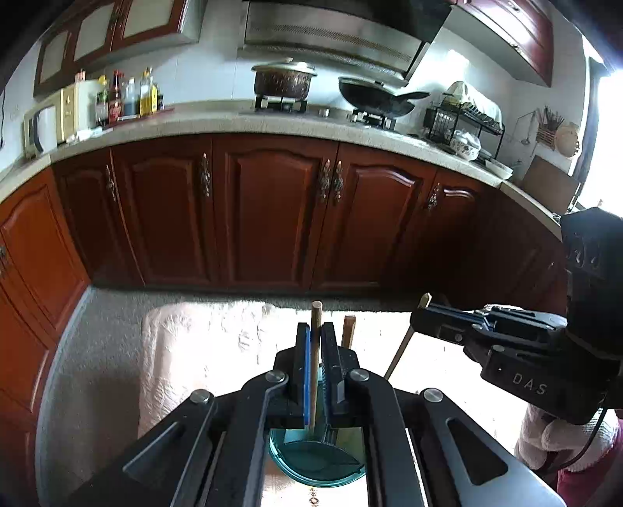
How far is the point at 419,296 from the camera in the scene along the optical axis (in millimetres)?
1250

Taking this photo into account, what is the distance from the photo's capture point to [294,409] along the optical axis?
0.067m

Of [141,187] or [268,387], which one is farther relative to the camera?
[141,187]

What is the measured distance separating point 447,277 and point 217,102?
1549 mm

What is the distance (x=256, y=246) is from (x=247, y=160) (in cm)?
34.6

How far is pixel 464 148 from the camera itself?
866 mm

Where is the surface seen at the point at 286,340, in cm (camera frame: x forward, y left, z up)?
(34.7, 3.7, -10.9)

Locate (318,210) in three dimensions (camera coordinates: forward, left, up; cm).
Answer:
(84.7, -2.6, 20.7)

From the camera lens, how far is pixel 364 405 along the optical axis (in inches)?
2.72

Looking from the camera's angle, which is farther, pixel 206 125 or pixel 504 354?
pixel 206 125

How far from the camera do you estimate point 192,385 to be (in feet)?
0.908

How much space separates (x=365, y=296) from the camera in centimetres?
120.9

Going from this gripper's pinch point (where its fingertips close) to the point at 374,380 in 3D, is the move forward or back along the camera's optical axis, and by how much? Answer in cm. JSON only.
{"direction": "back", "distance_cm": 5.4}

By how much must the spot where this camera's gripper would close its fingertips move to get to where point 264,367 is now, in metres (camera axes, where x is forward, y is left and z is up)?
(0.194, 0.068, -0.110)

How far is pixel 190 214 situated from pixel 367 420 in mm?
889

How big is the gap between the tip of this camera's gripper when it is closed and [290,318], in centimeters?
24.0

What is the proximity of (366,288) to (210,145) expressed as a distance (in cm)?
92.3

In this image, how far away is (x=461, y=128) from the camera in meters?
1.101

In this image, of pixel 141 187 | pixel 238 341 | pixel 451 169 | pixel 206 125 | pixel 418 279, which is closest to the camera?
pixel 238 341

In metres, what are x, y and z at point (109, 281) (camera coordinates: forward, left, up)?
(0.915, 1.045, -0.070)

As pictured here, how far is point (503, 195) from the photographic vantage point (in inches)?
31.04

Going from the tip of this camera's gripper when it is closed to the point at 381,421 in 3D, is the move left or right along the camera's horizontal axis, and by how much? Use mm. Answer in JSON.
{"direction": "right", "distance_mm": 20}

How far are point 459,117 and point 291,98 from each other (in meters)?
1.002

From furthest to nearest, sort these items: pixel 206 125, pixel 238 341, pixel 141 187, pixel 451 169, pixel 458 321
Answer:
pixel 451 169
pixel 141 187
pixel 206 125
pixel 238 341
pixel 458 321

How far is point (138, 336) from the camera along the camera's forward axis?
0.836 m

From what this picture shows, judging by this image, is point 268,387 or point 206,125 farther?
point 206,125

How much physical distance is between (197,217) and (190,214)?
27 mm
